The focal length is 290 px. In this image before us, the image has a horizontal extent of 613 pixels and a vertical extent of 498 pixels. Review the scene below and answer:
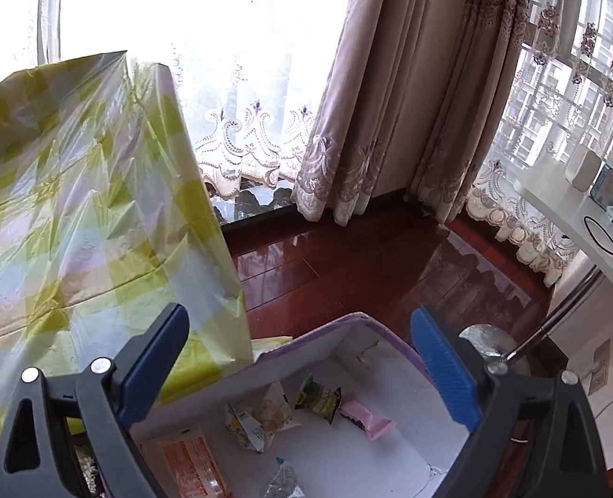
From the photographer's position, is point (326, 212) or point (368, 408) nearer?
point (368, 408)

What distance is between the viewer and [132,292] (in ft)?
0.777

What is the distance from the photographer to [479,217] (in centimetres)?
139.7

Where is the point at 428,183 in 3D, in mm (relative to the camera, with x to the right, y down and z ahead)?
(663, -347, 1440)

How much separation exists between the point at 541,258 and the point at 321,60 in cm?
141.9

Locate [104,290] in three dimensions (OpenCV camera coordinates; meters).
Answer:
(-0.194, 0.045, 0.229)

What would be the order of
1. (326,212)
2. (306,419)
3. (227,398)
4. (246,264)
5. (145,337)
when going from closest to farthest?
(145,337)
(227,398)
(306,419)
(246,264)
(326,212)

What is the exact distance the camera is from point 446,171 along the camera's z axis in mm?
1301

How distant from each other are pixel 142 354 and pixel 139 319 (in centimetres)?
18.1

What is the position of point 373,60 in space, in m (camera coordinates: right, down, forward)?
(0.213, -0.583, 0.747)

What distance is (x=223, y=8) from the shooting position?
577mm

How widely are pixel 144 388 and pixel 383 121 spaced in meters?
1.096

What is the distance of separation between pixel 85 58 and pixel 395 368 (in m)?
0.773

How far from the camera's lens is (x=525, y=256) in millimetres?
1219

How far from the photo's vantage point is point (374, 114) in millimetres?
877

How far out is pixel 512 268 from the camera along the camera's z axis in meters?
1.354

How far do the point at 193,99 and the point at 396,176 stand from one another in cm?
107.6

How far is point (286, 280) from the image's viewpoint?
1.126m

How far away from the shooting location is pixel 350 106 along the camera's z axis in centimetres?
85.6

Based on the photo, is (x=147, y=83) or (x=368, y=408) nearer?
(x=147, y=83)

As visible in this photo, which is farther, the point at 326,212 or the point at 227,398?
the point at 326,212

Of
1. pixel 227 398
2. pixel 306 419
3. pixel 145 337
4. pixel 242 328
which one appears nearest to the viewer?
pixel 145 337

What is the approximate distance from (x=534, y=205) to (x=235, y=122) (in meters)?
0.911
